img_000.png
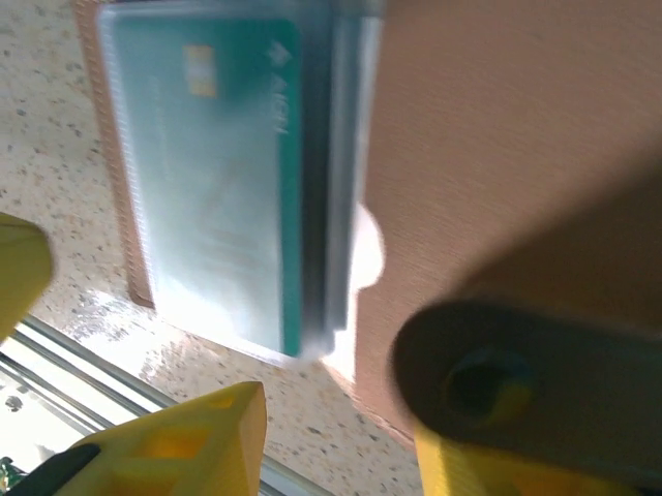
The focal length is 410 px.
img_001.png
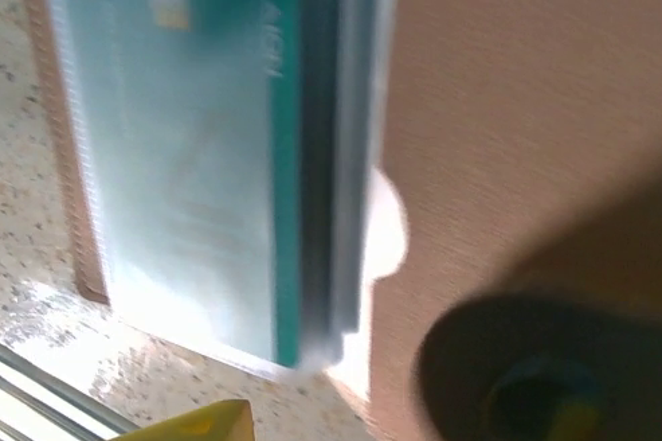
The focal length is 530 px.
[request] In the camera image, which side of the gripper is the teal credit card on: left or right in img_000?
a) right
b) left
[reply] b
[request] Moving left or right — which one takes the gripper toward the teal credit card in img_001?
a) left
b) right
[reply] a
